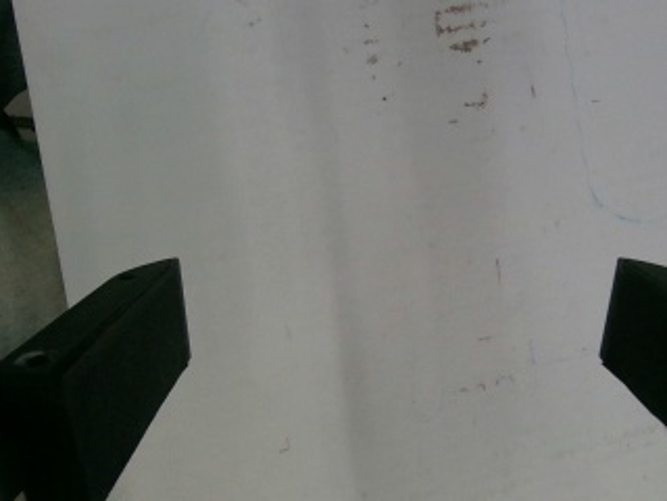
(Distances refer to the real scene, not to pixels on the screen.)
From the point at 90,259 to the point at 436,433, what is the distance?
216 millimetres

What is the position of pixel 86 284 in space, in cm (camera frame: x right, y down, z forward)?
(-13.2, 1.9, 24.9)

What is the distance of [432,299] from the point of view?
258 mm

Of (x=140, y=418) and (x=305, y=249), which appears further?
(x=305, y=249)

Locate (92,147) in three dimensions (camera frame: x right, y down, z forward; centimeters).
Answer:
(-12.8, -5.5, 24.7)

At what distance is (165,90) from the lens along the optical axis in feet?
0.81

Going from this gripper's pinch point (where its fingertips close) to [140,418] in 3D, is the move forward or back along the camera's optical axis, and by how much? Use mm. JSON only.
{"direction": "back", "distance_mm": 33}

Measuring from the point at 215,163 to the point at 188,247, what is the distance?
0.157ft

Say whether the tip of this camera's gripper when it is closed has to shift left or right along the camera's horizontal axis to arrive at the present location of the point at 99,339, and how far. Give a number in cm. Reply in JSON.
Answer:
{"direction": "left", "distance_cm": 4.8}

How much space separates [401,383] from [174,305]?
193mm

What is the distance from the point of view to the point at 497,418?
0.857 feet

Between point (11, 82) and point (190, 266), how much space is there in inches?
11.96

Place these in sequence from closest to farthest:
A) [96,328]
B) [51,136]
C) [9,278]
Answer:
1. [96,328]
2. [51,136]
3. [9,278]

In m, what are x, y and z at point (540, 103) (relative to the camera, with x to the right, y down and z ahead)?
(0.121, -0.086, 0.259)

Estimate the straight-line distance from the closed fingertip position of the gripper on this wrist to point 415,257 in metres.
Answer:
0.15

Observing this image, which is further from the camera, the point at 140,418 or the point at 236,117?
the point at 236,117

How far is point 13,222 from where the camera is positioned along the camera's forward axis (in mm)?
313

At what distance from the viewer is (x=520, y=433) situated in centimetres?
26.2

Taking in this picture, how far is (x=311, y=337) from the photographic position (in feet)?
0.84

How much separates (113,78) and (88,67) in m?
0.01

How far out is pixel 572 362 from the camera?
26.3cm

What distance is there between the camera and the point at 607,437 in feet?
0.87

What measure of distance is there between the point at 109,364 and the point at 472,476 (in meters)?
0.25

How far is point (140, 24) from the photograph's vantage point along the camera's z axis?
0.25 meters

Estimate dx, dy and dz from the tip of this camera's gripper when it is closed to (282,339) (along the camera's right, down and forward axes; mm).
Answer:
(-42, 43, 143)

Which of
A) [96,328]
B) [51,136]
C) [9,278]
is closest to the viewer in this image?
[96,328]

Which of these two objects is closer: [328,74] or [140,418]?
[140,418]
